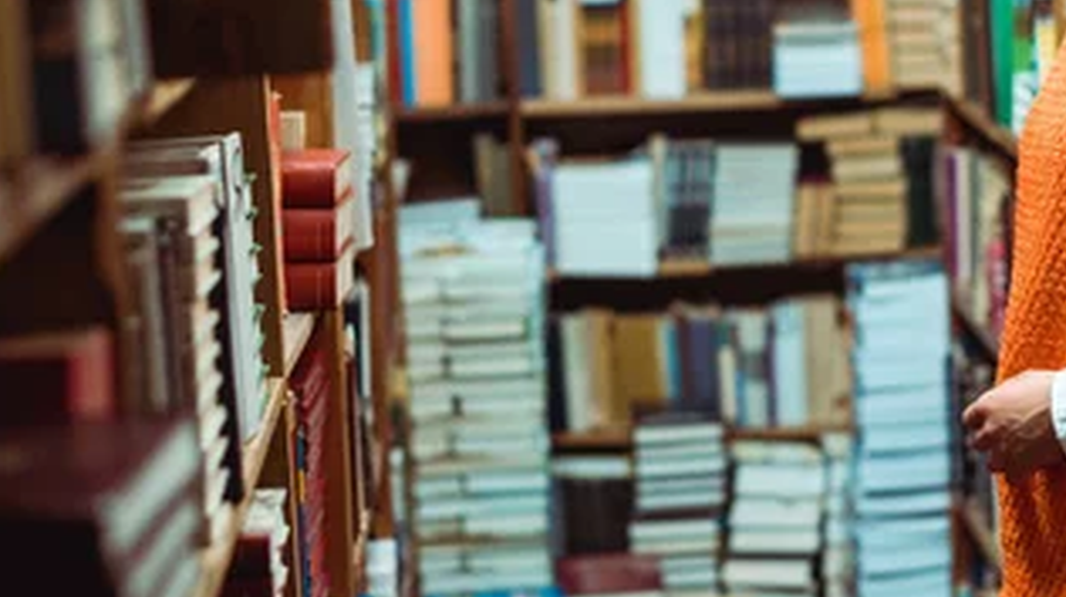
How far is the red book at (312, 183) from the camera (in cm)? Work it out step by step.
Edges: (280, 181), (352, 181)
True size ≈ 8.1 cm
Apparent size = 352 - 280 = 72 px
Focal length ≈ 2250 px
Distance = focal length · true size / apparent size = 2250 · 8.1 / 72 = 253.1 cm
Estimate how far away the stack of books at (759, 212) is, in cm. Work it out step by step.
Edges: (753, 143), (753, 265)
True size ≈ 26.6 cm
Apparent size = 265 - 143 = 122 px
Distance = focal length · true size / apparent size = 2250 · 26.6 / 122 = 490.6 cm
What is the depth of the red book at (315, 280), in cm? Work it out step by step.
Edges: (284, 280), (353, 280)
True size ≈ 7.8 cm
Apparent size = 353 - 284 = 69 px
Distance = focal length · true size / apparent size = 2250 · 7.8 / 69 = 254.3 cm
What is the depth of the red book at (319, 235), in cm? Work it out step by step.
Edges: (282, 230), (354, 230)
True size ≈ 8.1 cm
Apparent size = 354 - 282 = 72 px
Distance = focal length · true size / apparent size = 2250 · 8.1 / 72 = 253.1 cm
